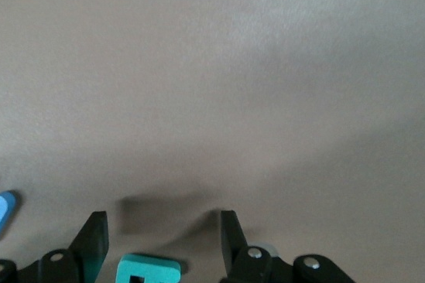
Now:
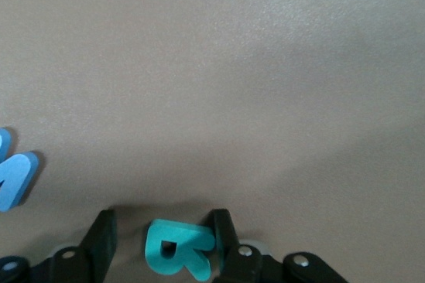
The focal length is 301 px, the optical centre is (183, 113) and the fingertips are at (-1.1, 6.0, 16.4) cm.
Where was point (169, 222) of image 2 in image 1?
[137, 258]
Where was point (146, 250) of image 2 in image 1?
out of view
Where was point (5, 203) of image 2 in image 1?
out of view
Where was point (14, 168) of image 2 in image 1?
out of view
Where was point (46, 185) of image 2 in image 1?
[22, 223]
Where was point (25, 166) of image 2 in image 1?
[2, 206]
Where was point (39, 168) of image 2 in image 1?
[15, 208]
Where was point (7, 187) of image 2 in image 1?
out of view
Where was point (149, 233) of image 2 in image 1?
[118, 268]
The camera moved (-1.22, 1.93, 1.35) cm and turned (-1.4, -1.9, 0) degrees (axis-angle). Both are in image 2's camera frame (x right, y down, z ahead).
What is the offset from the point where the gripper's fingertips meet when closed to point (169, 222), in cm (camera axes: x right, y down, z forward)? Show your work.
In image 1: (137, 258)
Lens distortion: small
Without the rotation = (137, 258) rotated by (1.4, 1.9, 0) degrees = (148, 248)
Parallax in y = 248 − 222 = 26 px
Pixels from centre = 248 − 113 = 135 px
Depth = (focal length × move down − pixels from centre × move ahead) / parallax = (301 × 1.93 − 135 × 1.35) / 26 = (580.93 − 182.25) / 26 = 398.68 / 26 = 15.3 cm
Right of the camera = (x − centre x) × depth / focal length = (169 − 183) × 15.3 / 301 = -0.7 cm
Down from the camera = (y − centre y) × depth / focal length = (222 − 113) × 15.3 / 301 = 5.5 cm
Offset = (right, down, depth) − fingertips = (-0.7, 5.5, 15.3) − (-1.1, 6.0, 16.4) = (0.4, -0.5, -1.1) cm
Between the fingers? yes
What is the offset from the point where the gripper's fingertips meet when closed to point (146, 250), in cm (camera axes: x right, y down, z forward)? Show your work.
In image 1: out of view, so can't triangulate
Estimated depth ≈ 14.8 cm
Right of the camera = (x − centre x) × depth / focal length = (146 − 183) × 14.8 / 301 = -1.8 cm
Down from the camera = (y − centre y) × depth / focal length = (250 − 113) × 14.8 / 301 = 6.7 cm
Offset = (right, down, depth) − fingertips = (-1.8, 6.7, 14.8) − (-1.1, 6.0, 16.4) = (-0.7, 0.7, -1.6) cm
Between the fingers? yes
